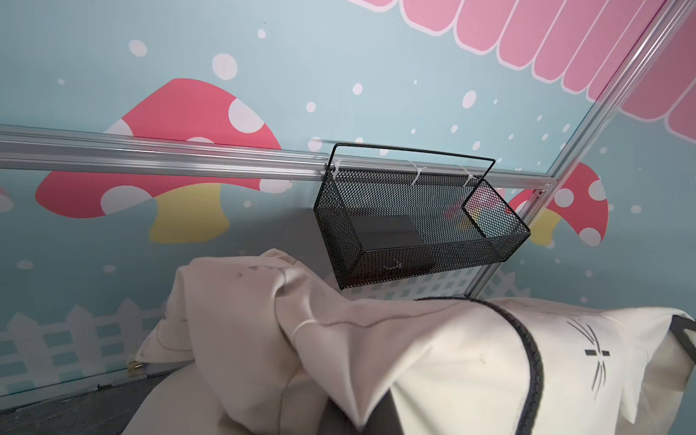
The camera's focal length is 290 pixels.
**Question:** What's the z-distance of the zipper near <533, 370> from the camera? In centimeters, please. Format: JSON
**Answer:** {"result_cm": 10.7}

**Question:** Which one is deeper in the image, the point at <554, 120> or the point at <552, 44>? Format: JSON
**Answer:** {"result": "point at <554, 120>"}

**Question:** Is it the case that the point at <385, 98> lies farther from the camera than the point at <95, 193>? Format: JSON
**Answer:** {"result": true}

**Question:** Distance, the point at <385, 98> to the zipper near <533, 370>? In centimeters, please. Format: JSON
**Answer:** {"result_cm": 42.1}

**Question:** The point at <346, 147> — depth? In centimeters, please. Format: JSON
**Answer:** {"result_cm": 47.8}

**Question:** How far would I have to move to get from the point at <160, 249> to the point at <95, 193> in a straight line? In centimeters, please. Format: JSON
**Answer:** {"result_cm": 11.3}

